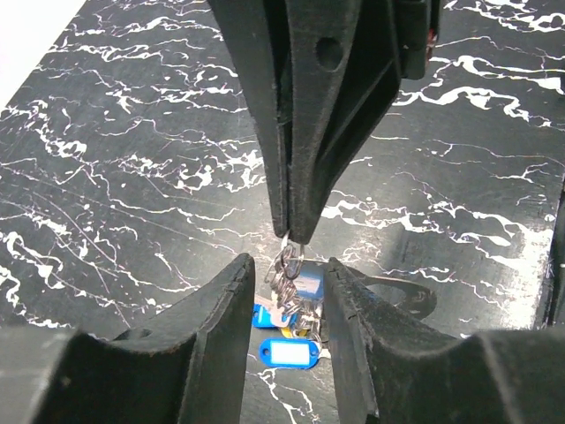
Q: From the viewpoint of this shot, is the point at column 151, row 265 under 0.2 meters away? Return a boolean.
A: false
Q: From where this photo was taken, how far away is the point at column 154, row 132 in meters?
A: 0.455 meters
Q: What is the distance between the camera and the point at column 335, row 319 in meters?
A: 0.105 meters
